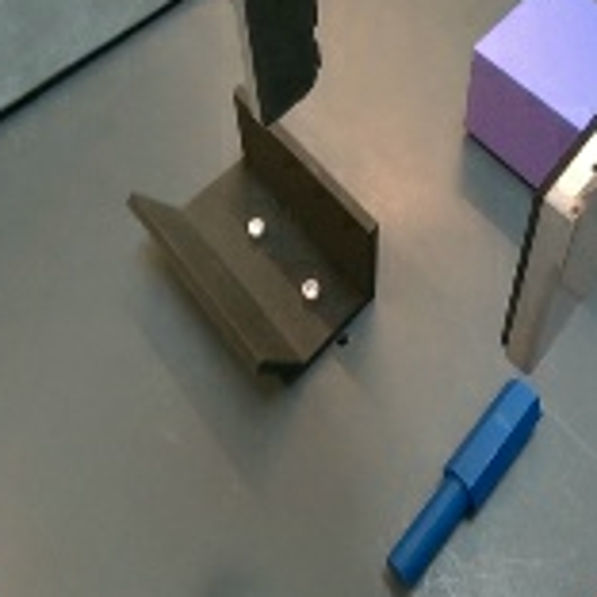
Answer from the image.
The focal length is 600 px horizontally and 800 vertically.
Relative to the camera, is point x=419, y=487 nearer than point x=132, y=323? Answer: yep
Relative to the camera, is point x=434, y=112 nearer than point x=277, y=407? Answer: nope
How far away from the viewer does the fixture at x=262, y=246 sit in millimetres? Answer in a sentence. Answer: The camera sees the fixture at x=262, y=246 at a depth of 372 mm.
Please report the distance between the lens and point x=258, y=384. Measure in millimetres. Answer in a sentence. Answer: The estimated depth of point x=258, y=384 from the camera is 337 mm.
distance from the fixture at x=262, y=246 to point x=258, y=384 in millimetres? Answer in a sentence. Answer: The distance of the fixture at x=262, y=246 from point x=258, y=384 is about 69 mm.
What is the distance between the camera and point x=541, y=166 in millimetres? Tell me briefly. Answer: The distance from the camera to point x=541, y=166 is 366 mm.
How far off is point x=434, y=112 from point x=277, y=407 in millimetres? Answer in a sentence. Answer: The real-world distance between point x=277, y=407 and point x=434, y=112 is approximately 203 mm.
